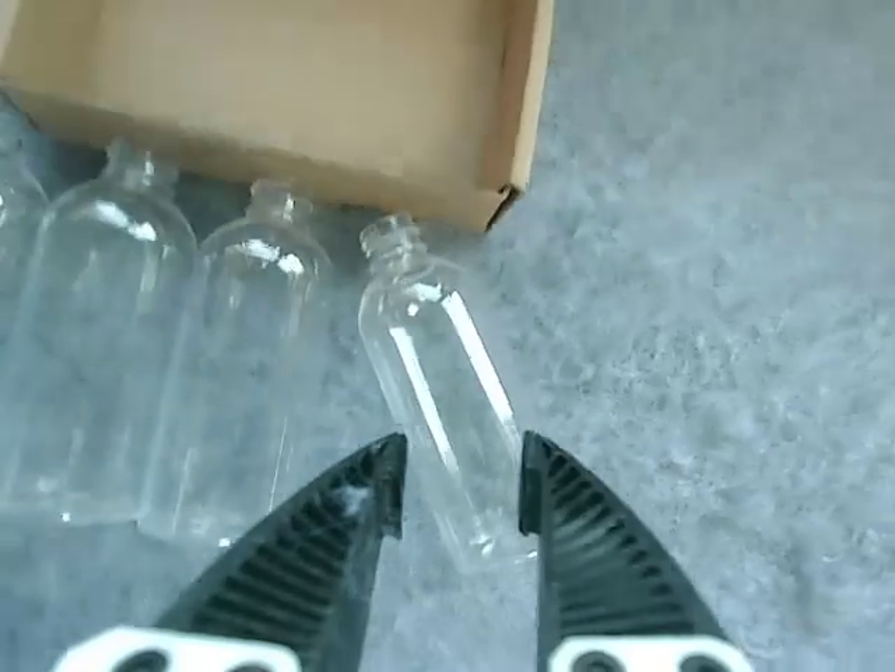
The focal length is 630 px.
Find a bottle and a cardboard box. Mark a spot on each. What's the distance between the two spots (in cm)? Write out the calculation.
Bottle: at (241, 374), depth ≈ 20.4 cm
Cardboard box: at (383, 104), depth ≈ 22.6 cm
Offset across the image ≈ 10.5 cm
Depth offset = 22.6 − 20.4 = 2.2 cm
Distance = √(offset across the image² + depth offset²) = √(10.5² + 2.2²) = 10.7 cm
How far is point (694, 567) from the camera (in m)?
0.220
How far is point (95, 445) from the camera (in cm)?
19.4
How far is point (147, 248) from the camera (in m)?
0.205
